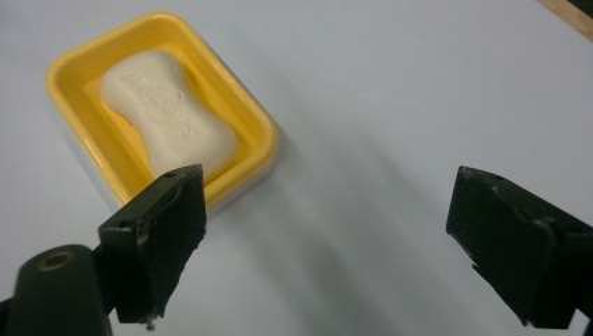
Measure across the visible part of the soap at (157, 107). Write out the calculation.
Physical span ≈ 8.8 cm
Edges: (121, 62), (212, 176)
Span in pixels = √((212 − 121)² + (176 − 62)²) = 146 px
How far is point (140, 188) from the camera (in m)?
0.178
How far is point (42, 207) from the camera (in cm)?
18.7
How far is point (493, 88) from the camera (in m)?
0.248
